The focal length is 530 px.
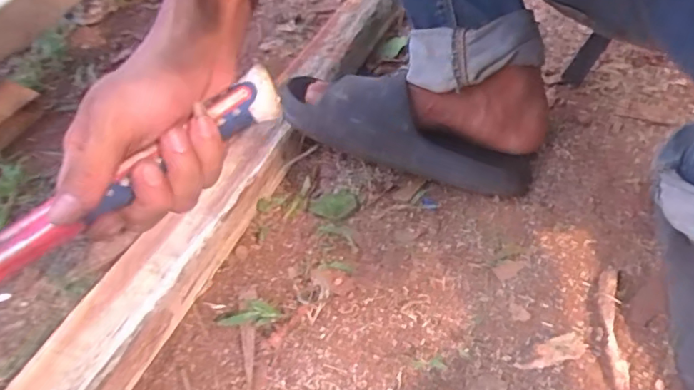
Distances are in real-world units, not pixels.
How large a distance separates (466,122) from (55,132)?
19.09 inches

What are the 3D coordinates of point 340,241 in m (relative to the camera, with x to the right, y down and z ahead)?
(-0.005, 0.042, 0.480)

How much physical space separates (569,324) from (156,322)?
12.41 inches

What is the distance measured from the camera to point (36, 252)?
12.13 inches

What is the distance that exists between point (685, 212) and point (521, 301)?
134 millimetres

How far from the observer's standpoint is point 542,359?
38.0 centimetres

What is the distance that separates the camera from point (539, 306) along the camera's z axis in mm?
417

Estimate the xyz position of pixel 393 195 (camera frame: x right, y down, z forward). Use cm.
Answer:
(4.5, 0.1, 51.2)

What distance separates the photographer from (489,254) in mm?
452

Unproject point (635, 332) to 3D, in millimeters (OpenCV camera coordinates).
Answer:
(218, 104, 394)

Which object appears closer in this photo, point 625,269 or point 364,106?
point 625,269

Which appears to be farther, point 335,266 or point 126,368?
point 335,266

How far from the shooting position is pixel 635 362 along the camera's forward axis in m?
0.378

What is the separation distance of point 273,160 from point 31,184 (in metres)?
0.260

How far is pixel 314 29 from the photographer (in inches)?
29.57

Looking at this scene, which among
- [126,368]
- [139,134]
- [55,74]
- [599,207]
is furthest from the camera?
[55,74]

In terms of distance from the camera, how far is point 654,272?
0.430m

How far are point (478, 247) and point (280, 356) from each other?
19.1cm

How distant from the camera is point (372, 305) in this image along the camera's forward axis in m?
0.433

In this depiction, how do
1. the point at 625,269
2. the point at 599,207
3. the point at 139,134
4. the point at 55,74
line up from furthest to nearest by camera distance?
the point at 55,74 > the point at 599,207 > the point at 625,269 > the point at 139,134

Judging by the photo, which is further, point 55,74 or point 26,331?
point 55,74

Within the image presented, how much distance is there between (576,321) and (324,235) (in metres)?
0.221

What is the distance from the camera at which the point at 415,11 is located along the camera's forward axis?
47.1cm
